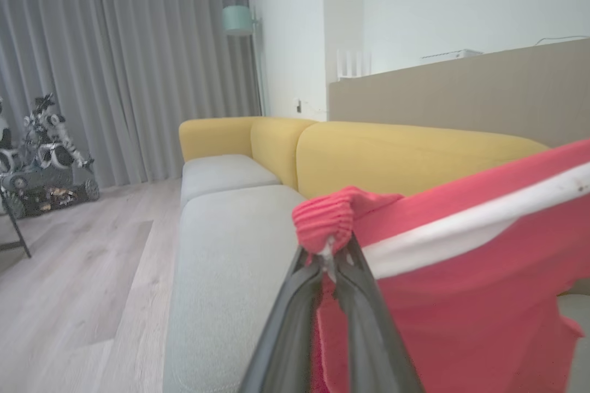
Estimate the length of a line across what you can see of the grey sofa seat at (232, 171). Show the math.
Physical span ~ 55.8 cm
Edge pixels: (182, 184), (261, 165)
Span in pixels = sqrt((261 - 182)**2 + (184 - 165)**2) = 81 px
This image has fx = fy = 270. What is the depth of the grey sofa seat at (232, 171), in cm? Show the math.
Distance = focal length * physical span / span in pixels = 270 * 55.8 / 81 = 186.0 cm
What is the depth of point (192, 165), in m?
2.12
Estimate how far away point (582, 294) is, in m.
0.64
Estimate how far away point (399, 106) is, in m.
1.13
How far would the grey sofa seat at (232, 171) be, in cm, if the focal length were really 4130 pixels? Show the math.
Distance = focal length * physical span / span in pixels = 4130 * 55.8 / 81 = 2845.1 cm
